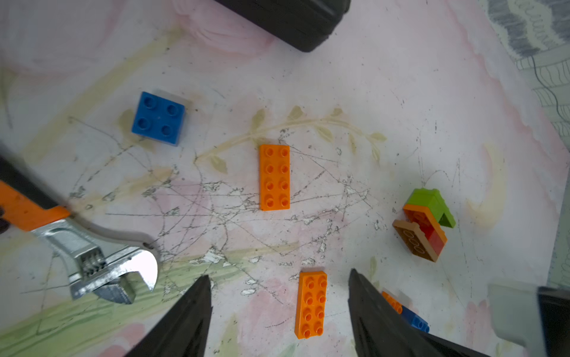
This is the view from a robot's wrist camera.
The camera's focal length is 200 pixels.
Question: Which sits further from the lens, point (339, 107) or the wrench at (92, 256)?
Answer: point (339, 107)

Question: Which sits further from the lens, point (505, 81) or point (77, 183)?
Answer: point (505, 81)

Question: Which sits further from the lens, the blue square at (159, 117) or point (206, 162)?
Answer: point (206, 162)

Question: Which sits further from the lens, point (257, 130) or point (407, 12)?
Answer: point (407, 12)

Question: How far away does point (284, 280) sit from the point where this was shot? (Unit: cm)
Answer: 22.2

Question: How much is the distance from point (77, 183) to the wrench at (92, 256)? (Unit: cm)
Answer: 5.4

